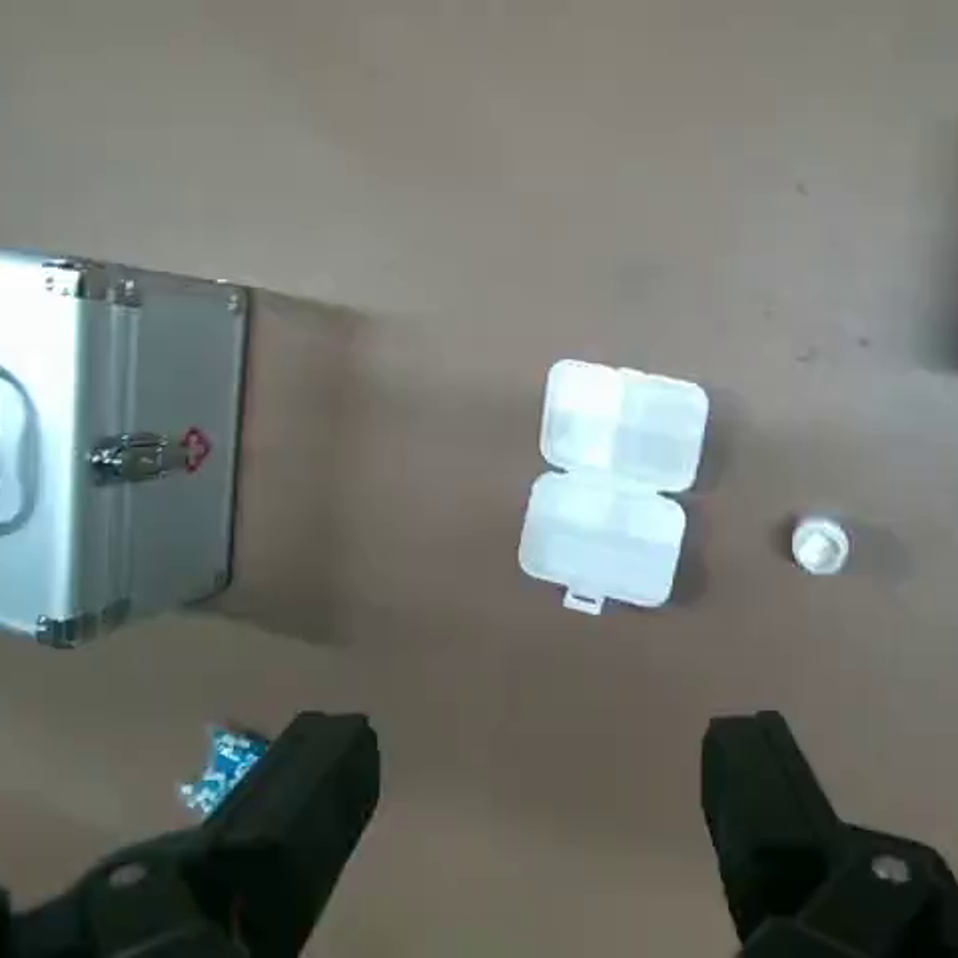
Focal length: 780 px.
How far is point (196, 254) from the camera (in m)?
0.61
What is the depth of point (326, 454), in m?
0.60
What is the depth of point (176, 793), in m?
0.68
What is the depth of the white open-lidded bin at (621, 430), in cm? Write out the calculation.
True size ≈ 16.4 cm
Edge pixels: (591, 611), (632, 369)
Size in pixels = √((632 - 591)² + (611 - 369)²) = 245 px
Depth = focal length × true size / size in pixels = 780 × 16.4 / 245 = 52.2 cm
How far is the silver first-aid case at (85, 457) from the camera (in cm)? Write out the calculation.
True size ≈ 24.2 cm
Edge pixels: (74, 642), (97, 264)
Size in pixels = √((97 - 74)² + (642 - 264)²) = 379 px
Depth = focal length × true size / size in pixels = 780 × 24.2 / 379 = 49.8 cm
